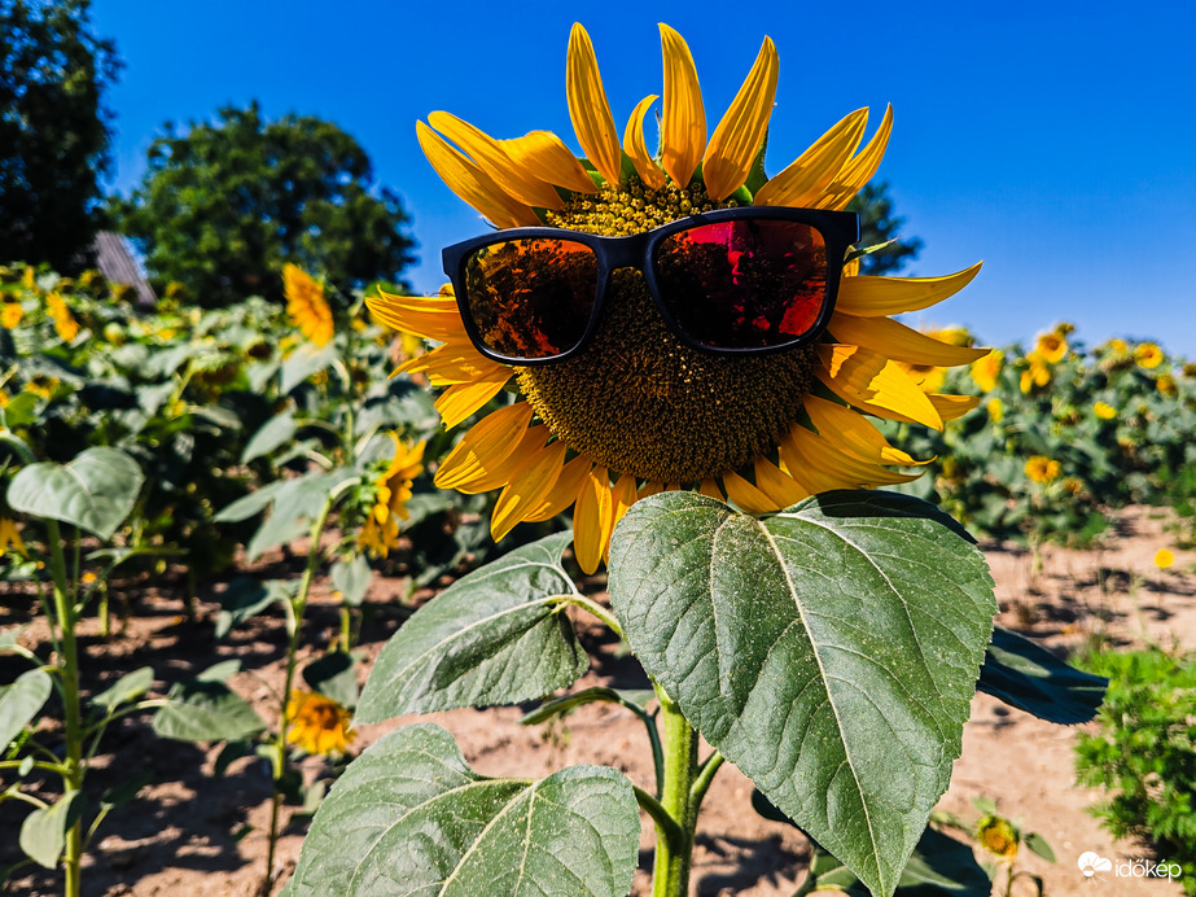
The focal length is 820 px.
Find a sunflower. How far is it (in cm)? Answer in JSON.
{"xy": [636, 357], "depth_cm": 29.1}
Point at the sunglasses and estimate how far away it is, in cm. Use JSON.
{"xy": [680, 274], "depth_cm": 27.9}
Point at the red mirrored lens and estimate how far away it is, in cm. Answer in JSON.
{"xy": [744, 281], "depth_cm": 27.9}
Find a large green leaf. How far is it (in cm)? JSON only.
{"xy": [482, 639], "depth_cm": 33.7}
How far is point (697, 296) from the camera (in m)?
0.280
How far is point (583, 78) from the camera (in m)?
0.291
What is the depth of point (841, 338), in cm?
29.3
